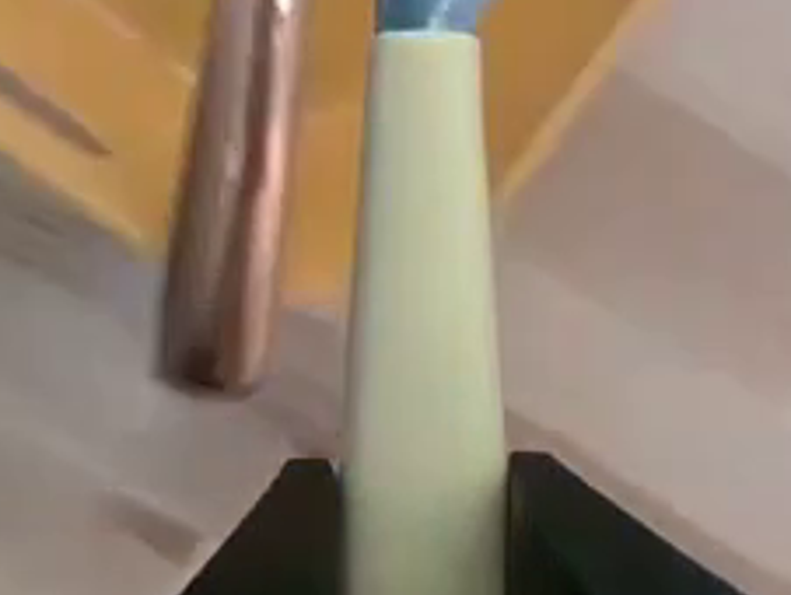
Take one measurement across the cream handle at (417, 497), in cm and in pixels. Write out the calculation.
Real size ≈ 1.4 cm
Edges: (344, 497), (502, 497)
Apparent size = 502 - 344 = 158 px
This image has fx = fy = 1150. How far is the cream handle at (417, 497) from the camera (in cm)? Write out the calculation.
Depth = focal length · real size / apparent size = 1150 · 1.4 / 158 = 10.2 cm
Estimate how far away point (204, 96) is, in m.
0.156
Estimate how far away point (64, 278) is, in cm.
23.9
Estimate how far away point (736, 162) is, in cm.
23.6
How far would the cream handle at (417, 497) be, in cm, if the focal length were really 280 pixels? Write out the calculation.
Depth = focal length · real size / apparent size = 280 · 1.4 / 158 = 2.5 cm
